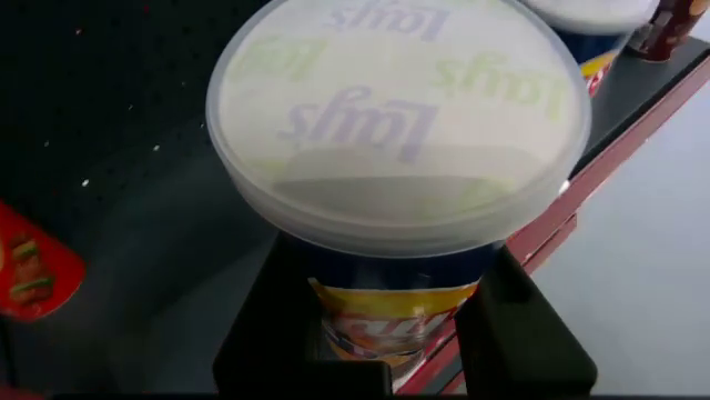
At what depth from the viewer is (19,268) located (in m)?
0.279

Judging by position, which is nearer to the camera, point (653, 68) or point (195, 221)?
point (195, 221)

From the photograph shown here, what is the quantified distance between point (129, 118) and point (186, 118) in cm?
5.5

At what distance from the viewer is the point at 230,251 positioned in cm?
34.4

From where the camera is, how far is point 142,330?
0.301m

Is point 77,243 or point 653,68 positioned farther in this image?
point 653,68

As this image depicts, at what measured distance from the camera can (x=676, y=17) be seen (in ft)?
1.494

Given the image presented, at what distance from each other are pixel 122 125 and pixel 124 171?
0.052 m

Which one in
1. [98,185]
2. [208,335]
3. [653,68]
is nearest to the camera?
[208,335]

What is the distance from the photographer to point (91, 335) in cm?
30.1

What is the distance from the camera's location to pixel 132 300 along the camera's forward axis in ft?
1.044

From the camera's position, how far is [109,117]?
1.130 ft

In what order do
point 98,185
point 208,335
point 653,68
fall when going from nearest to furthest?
point 208,335, point 98,185, point 653,68

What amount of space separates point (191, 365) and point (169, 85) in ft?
0.875

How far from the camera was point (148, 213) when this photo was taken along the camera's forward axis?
37.8 centimetres

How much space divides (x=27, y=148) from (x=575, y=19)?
1.410 ft

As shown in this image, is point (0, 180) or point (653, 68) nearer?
point (0, 180)

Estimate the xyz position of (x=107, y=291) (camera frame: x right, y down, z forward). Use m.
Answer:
(-0.225, 0.076, 0.325)

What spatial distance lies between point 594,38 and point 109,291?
0.408 metres

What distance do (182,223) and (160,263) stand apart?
47 millimetres

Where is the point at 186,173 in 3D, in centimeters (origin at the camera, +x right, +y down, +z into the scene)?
(-19.3, -3.8, 41.2)

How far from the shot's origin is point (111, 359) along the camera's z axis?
0.945 ft

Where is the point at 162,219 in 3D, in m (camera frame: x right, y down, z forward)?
(-0.201, 0.012, 0.373)
